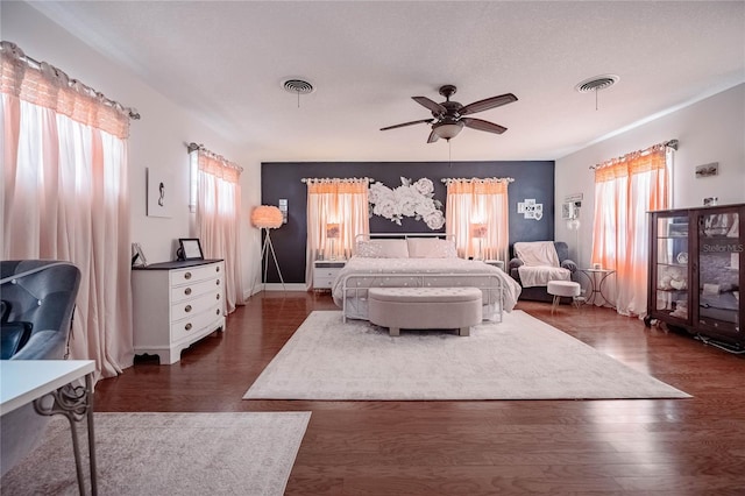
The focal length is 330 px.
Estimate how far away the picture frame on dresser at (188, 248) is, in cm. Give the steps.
Edge pixels: (176, 252), (203, 252)
Actual size ~ 29.6 cm
Apparent size = 203 - 176 = 27 px
Distance from the camera = focal length * actual size / apparent size = 330 * 29.6 / 27 = 361.8 cm
